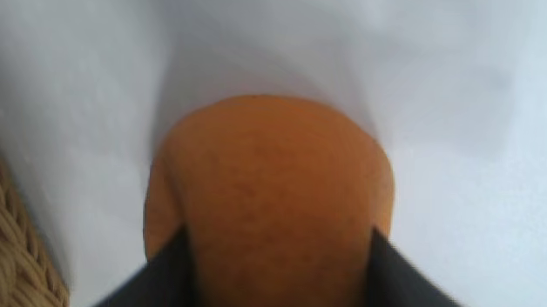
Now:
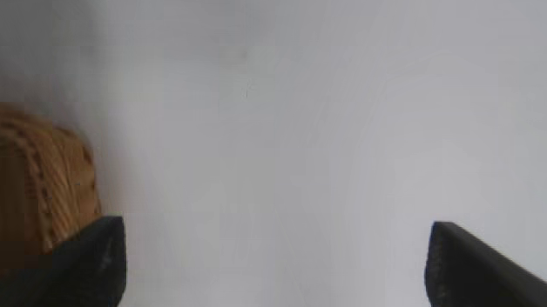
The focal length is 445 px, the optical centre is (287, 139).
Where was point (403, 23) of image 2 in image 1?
out of view
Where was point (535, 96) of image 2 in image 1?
out of view
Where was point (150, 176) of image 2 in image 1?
[113, 126]
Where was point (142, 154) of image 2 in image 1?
[86, 80]
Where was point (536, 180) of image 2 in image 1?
out of view
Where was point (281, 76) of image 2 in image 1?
out of view
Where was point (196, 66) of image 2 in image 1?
out of view
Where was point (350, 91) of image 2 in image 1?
out of view
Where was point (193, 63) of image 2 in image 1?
out of view
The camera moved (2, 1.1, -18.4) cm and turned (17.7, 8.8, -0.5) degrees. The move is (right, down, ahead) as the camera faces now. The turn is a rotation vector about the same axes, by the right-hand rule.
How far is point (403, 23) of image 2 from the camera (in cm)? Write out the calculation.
Match in image 1: out of view, so can't triangulate
Estimated depth ≈ 31.7 cm
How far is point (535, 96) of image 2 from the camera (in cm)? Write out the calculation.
Match in image 1: out of view, so can't triangulate
Estimated depth ≈ 32.6 cm
